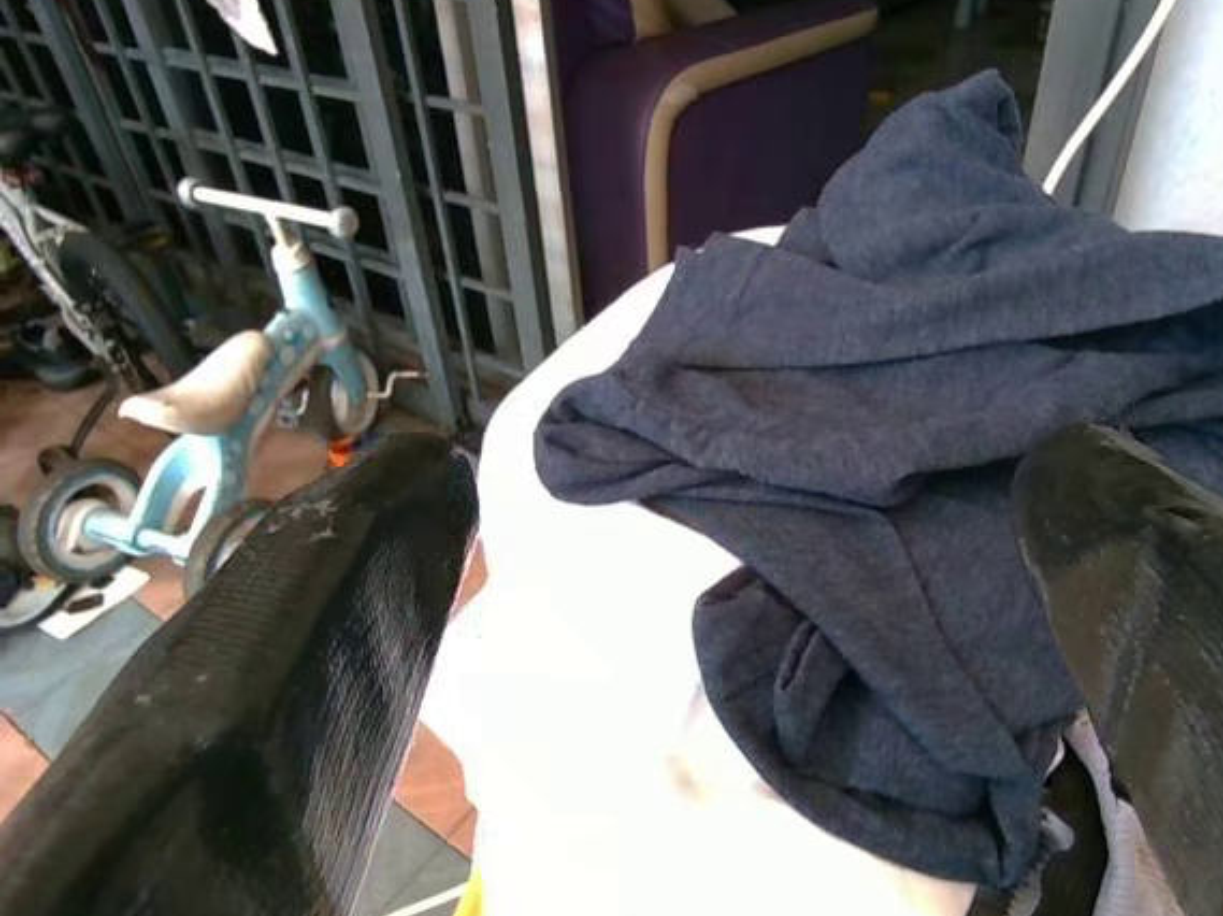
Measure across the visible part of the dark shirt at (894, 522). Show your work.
Physical size ≈ 15.8 cm
Edges: (714, 707), (1179, 233)
Size in the image = √((1179 - 714)² + (707 - 233)²) = 664 px
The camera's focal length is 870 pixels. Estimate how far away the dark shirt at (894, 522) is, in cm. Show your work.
Distance from the camera = focal length · physical size / size in the image = 870 · 15.8 / 664 = 20.7 cm
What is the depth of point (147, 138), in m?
1.422
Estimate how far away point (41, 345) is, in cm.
138.5
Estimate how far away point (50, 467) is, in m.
1.171
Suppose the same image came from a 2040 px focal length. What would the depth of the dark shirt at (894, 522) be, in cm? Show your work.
Distance from the camera = focal length · physical size / size in the image = 2040 · 15.8 / 664 = 48.5 cm
